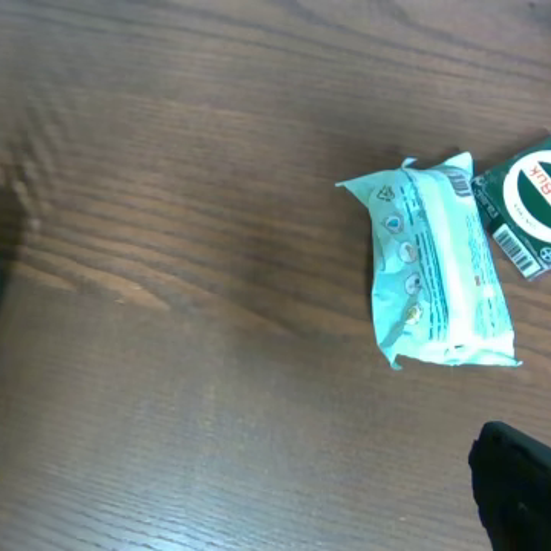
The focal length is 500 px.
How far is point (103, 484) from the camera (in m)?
0.275
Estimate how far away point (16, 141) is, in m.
0.344
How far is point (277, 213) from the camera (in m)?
0.311
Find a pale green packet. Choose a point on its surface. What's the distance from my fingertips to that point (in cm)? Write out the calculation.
Where the fingertips would meet: pixel (223, 452), depth ≈ 9.5 cm
Pale green packet: pixel (443, 323), depth ≈ 24.8 cm
Forward = object depth − fingertip depth = 24.8 − 9.5 = 15.3 cm
Right of the fingertips ≈ 10.8 cm
Down from the fingertips ≈ -1.0 cm
Distance = √(forward² + right² + down²) = √(15.3² + 10.8² + (-1.0)²) = 18.8 cm
